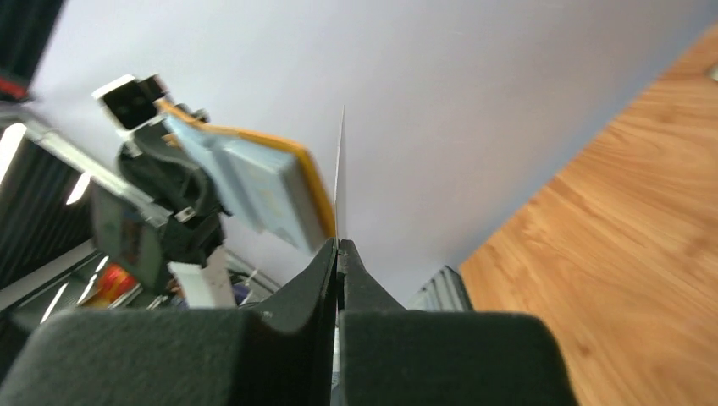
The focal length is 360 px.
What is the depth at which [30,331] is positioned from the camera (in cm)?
357.9

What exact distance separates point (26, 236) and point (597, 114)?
4569 mm

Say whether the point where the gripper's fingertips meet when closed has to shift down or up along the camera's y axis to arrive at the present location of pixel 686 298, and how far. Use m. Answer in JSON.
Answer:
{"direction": "down", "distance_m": 0.081}

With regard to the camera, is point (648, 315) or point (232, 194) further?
point (648, 315)

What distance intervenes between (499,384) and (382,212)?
30.05 inches

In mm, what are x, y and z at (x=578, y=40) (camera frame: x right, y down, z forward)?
(405, -292, 656)

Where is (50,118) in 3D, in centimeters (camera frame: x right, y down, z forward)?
(-64.1, -17.3, 75.7)

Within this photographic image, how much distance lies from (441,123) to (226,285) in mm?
491

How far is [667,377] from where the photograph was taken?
1.123 feet

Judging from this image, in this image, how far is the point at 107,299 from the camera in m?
3.88

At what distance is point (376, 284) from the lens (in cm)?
9.6

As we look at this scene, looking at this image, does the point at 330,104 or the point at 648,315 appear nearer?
the point at 648,315

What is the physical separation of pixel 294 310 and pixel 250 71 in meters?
0.71

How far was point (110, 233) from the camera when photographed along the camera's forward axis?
75.6 cm

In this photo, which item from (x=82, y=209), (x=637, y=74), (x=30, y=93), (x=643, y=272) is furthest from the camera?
(x=82, y=209)

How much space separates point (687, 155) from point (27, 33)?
1.23 m

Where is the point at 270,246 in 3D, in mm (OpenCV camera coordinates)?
(-193, 104, 827)

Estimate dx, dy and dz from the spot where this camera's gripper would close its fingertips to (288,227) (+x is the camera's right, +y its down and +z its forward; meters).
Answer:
(-0.040, -0.001, 0.102)

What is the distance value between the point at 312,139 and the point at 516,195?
442 mm

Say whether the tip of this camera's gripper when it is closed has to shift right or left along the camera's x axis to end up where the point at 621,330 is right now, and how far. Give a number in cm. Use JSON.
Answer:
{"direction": "right", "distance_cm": 30.4}

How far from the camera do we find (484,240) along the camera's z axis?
79.4cm

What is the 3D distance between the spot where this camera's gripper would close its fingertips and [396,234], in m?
0.67

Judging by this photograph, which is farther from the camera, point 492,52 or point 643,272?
point 492,52

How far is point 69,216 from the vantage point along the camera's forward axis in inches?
151.41

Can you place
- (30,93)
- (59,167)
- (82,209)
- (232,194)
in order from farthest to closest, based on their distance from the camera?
(82,209), (59,167), (30,93), (232,194)

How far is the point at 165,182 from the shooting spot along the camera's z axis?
35.5 centimetres

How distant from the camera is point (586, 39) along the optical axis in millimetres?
654
